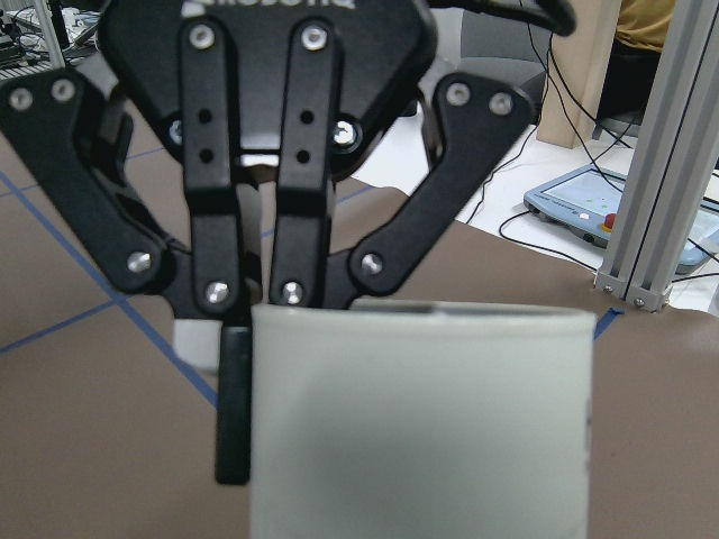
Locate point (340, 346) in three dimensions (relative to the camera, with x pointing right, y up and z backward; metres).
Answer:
(-0.004, -0.015, -0.102)

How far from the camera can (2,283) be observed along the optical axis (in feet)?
1.990

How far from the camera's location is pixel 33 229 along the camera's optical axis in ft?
2.344

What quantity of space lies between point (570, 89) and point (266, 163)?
1.165 meters

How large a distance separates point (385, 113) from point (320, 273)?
0.145 feet

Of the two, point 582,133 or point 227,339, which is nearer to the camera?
point 227,339

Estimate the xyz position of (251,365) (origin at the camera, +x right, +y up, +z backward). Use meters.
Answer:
(-0.027, -0.024, -0.125)

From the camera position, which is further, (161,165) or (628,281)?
(161,165)

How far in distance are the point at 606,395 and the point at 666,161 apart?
0.213 m

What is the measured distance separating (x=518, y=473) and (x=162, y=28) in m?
0.131

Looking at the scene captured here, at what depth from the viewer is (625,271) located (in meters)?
0.528

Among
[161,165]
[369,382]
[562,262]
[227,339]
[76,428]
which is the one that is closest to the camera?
[369,382]

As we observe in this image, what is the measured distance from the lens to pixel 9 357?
0.502 m

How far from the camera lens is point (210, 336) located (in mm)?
130

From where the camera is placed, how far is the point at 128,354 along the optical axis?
50.1 centimetres

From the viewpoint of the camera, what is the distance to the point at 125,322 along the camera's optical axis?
542 mm

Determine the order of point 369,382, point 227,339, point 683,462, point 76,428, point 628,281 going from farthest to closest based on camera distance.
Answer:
point 628,281, point 76,428, point 683,462, point 227,339, point 369,382

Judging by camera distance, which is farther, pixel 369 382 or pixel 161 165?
pixel 161 165

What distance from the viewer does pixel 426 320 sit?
0.100 meters

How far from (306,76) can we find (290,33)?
13mm

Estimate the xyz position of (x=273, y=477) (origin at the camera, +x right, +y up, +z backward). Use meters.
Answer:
(-0.019, -0.045, -0.111)

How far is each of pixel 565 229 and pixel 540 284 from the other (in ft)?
1.131

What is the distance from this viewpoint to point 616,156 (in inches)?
44.55
